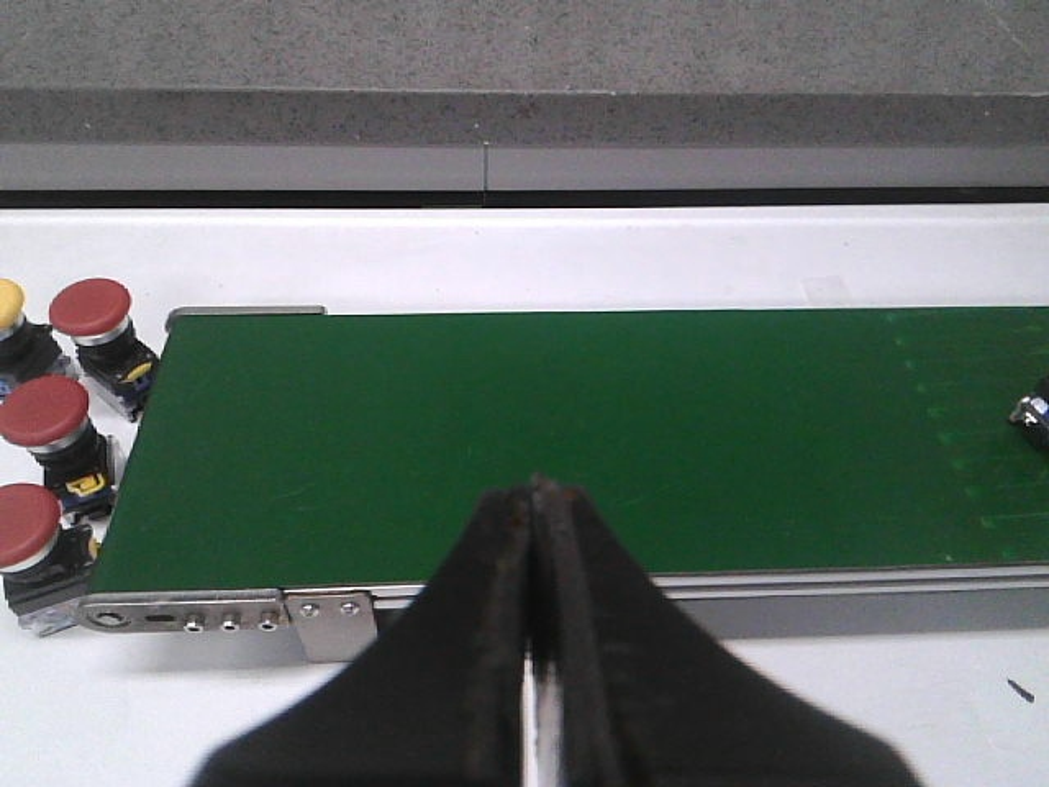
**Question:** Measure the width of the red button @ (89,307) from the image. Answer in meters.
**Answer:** around 0.036m

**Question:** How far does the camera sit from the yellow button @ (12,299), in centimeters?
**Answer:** around 40.4cm

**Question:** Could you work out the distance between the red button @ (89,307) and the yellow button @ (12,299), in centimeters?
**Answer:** around 3.9cm

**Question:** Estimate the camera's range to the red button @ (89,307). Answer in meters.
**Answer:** around 0.402m

